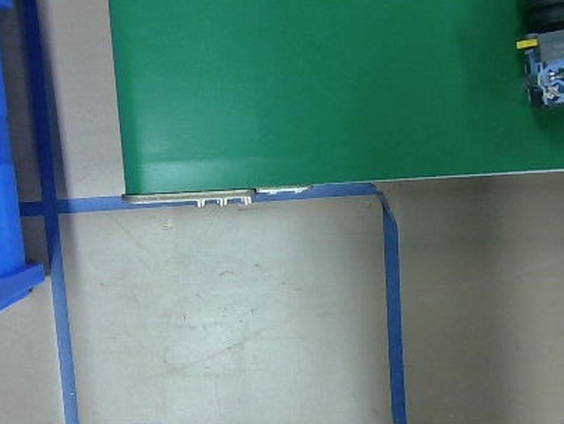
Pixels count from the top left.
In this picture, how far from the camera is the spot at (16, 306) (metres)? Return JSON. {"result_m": 0.481}
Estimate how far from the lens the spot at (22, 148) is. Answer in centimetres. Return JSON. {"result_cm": 46.6}
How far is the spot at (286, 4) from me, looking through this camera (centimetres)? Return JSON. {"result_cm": 37.4}
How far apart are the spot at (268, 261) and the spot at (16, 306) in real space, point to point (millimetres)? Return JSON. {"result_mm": 187}
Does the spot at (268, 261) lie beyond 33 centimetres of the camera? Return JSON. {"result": true}
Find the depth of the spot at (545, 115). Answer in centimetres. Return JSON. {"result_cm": 37.0}
